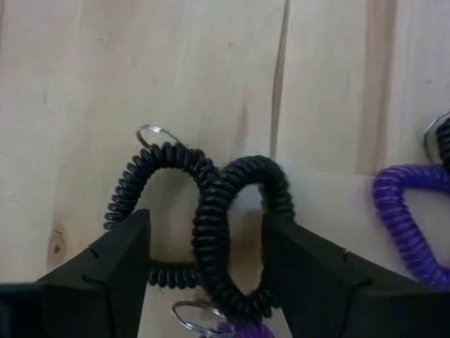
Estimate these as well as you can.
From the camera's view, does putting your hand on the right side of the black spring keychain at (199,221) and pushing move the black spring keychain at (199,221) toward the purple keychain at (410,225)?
no
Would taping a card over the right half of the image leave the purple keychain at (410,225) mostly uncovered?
no
